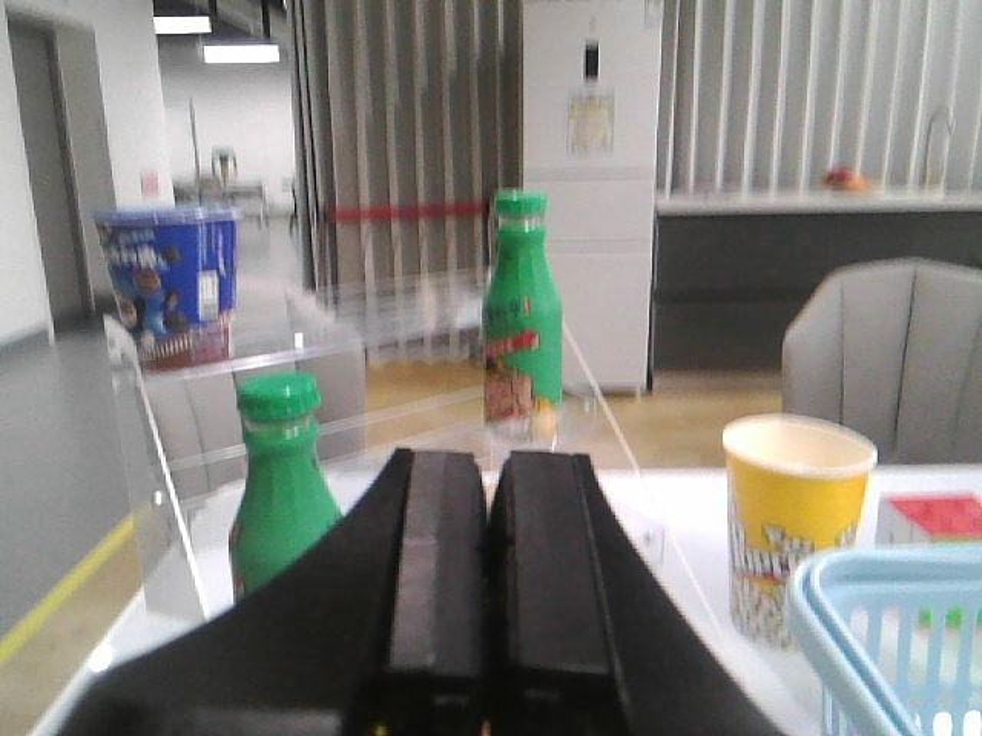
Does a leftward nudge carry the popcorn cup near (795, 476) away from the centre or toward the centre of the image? Toward the centre
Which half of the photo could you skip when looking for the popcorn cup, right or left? Left
